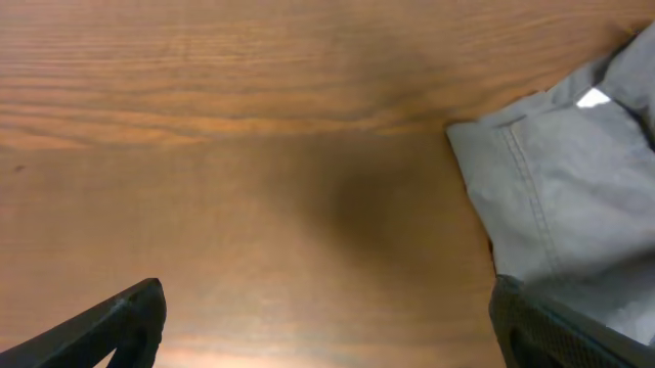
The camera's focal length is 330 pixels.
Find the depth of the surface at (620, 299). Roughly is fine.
Somewhere near 10 inches.
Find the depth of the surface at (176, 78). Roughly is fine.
Somewhere near 12 inches.
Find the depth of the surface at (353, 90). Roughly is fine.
Somewhere near 12 inches.
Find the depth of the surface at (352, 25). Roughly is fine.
Somewhere near 12 inches.
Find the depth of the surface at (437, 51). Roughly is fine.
Somewhere near 12 inches.
